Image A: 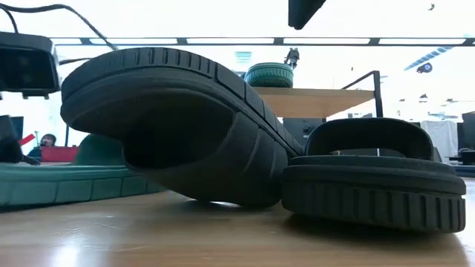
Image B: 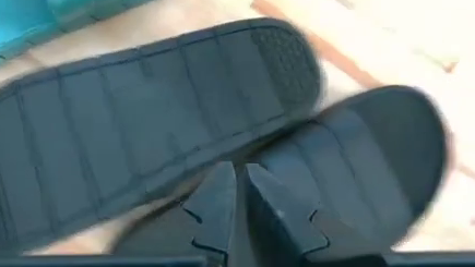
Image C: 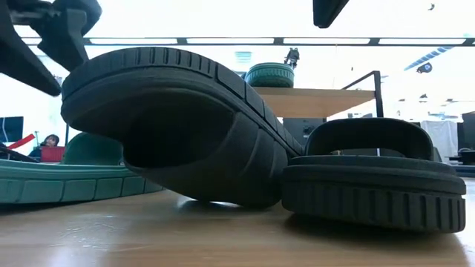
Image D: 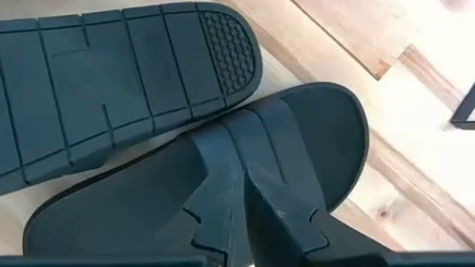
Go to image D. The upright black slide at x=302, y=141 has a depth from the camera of 237 mm.
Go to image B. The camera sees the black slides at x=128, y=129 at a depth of 208 mm.
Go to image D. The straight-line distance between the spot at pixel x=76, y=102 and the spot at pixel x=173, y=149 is 73 mm.
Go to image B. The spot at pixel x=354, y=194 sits 210 mm from the camera.
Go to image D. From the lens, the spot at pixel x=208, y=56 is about 238 mm away.
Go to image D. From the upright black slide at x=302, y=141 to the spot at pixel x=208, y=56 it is 84 mm.
